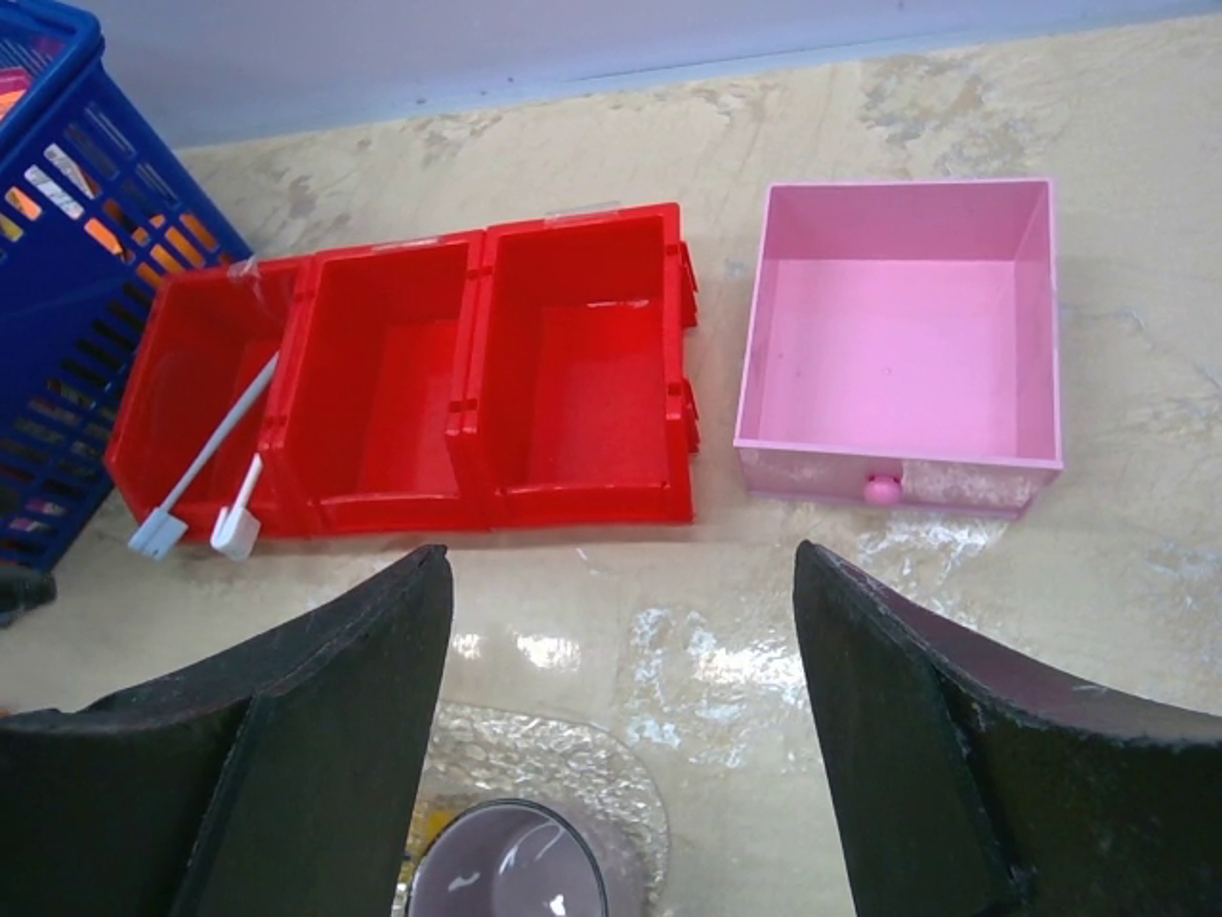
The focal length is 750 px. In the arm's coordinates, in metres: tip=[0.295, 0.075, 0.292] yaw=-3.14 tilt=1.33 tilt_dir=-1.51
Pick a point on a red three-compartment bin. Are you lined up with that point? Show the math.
Red three-compartment bin: at (472, 381)
Going straight down, the gripper lands at: (751, 726)
Offset right in the picture ≈ -0.133 m
Offset up in the picture ≈ 0.176 m
Picture right, in the arm's axes = (cos(yaw), sin(yaw)) = (cos(-3.14), sin(-3.14)) = (-1.000, -0.002)
Picture up, in the arm's axes = (-sin(yaw), cos(yaw)) = (0.002, -1.000)
Move = offset right × picture right + offset up × picture up = -0.133 × (-1.000, -0.002) + 0.176 × (0.002, -1.000) = (0.133, -0.176) m
Target = tip + move = (0.295, 0.075) + (0.133, -0.176) = (0.428, -0.101) m
Length of the move = √(0.133² + (-0.176)²) = 0.221 m
Lined up (within 0.02 m)? 0.221 ≥ 0.02, so no
